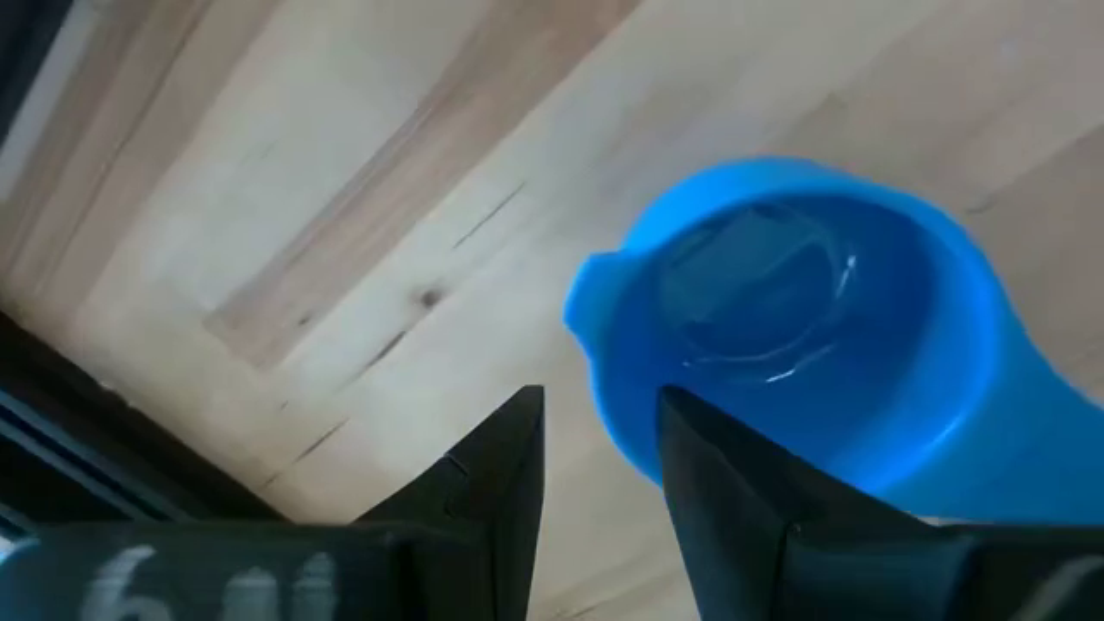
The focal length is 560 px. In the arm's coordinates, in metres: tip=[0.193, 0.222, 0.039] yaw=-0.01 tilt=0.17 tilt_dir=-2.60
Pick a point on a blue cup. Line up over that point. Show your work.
Blue cup: pixel (796, 294)
Spot straight below the gripper: (618, 307)
Offset right in the picture: about 0.045 m
Offset up in the picture: about 0.007 m
Picture right, in the arm's axes = (cos(yaw), sin(yaw)) = (cos(-0.01), sin(-0.01)) = (1.000, -0.010)
Picture up, in the arm's axes = (-sin(yaw), cos(yaw)) = (0.010, 1.000)
Move = offset right * picture right + offset up * picture up = 0.045 * (1.000, -0.010) + 0.007 * (0.010, 1.000) = (0.045, 0.007) m
New position = tip + move = (0.193, 0.222) + (0.045, 0.007) = (0.238, 0.229) m
Length of the move = sqrt(0.045^2 + 0.007^2) = 0.046 m
Lined up before the move (within 0.02 m)? 0.046 >= 0.02, so no
